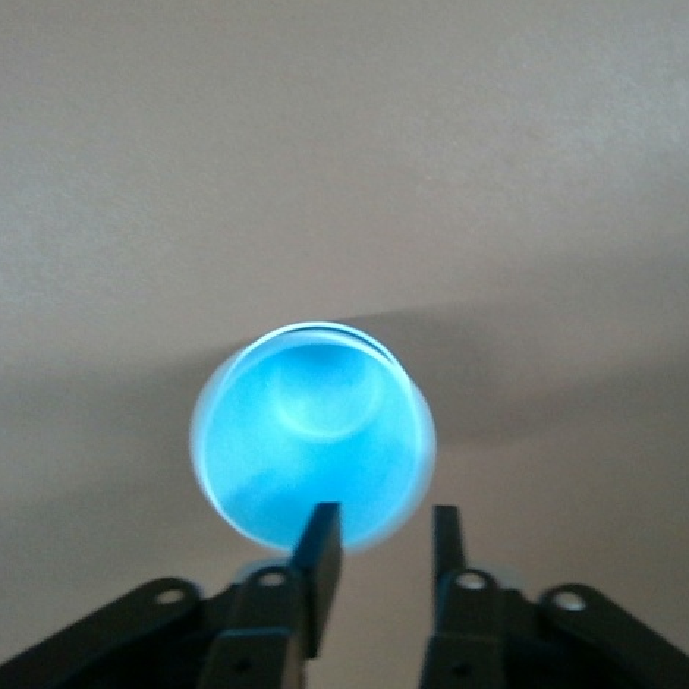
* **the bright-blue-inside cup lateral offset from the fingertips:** left: 4 cm
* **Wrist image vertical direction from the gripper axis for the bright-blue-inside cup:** up
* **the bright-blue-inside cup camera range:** 28 cm
